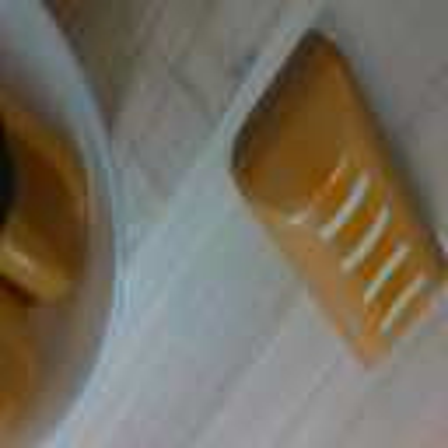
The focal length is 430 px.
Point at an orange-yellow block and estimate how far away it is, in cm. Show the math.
Location: (323, 176)
Opposite edges: (274, 239), (402, 174)
Size in pixels = √((402 - 274)² + (239 - 174)²) = 144 px
Physical size ≈ 5.1 cm
Distance from the camera = focal length · physical size / size in pixels = 430 · 5.1 / 144 = 15.2 cm
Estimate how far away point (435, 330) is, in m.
0.209
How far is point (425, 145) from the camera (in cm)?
17.8
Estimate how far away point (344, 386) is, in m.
0.209
